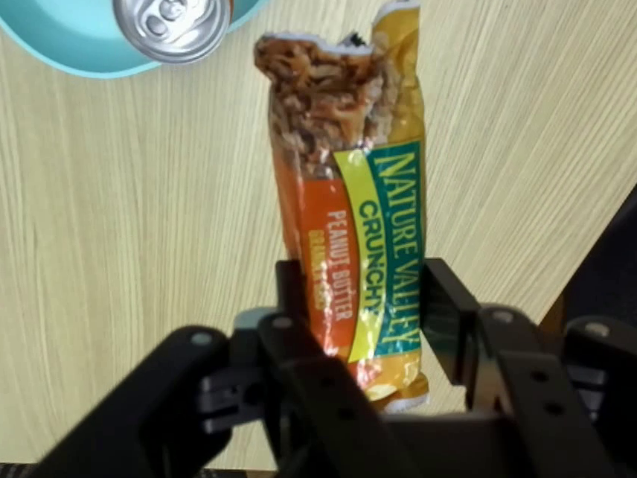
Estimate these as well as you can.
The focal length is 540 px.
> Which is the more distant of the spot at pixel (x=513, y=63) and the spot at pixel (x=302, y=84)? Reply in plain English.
The spot at pixel (x=513, y=63) lies farther out.
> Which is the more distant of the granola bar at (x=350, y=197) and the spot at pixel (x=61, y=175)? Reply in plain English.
The spot at pixel (x=61, y=175) lies farther out.
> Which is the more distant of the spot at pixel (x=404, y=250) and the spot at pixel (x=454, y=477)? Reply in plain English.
The spot at pixel (x=404, y=250) lies farther out.
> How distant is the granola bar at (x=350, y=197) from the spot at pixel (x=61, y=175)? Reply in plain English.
~0.34m
